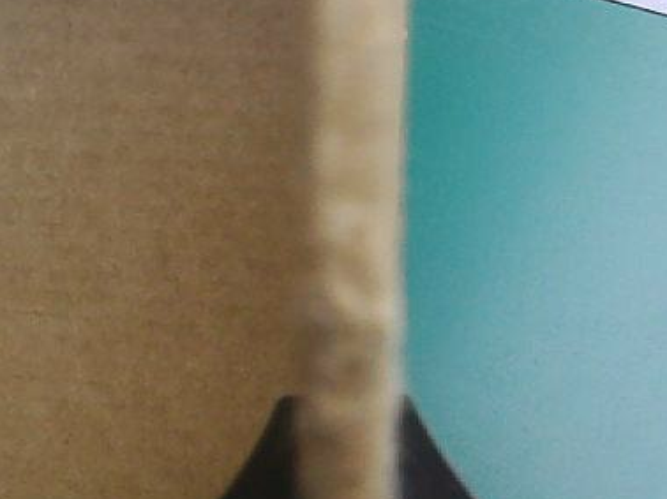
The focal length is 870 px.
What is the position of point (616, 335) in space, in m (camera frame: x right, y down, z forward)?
(0.144, 0.044, 0.444)

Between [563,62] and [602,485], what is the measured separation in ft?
0.83

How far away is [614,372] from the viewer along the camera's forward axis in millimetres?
436

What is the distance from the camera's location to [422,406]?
44.9 cm

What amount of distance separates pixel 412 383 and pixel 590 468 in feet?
0.31

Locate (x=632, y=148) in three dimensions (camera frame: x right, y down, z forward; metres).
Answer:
(0.169, -0.057, 0.492)

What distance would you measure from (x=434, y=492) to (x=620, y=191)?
0.42 m

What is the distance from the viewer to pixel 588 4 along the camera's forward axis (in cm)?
54.7

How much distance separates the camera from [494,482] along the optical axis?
1.387 feet

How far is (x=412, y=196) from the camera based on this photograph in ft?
1.67

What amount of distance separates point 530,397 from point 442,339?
5.5 centimetres

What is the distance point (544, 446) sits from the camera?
1.397 ft

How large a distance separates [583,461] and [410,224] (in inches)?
6.27

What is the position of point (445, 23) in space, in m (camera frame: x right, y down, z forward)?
(0.073, -0.147, 0.565)

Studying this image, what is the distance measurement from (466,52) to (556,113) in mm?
75

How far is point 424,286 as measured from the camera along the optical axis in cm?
48.1

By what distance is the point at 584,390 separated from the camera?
1.426 feet

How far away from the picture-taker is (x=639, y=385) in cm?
43.1
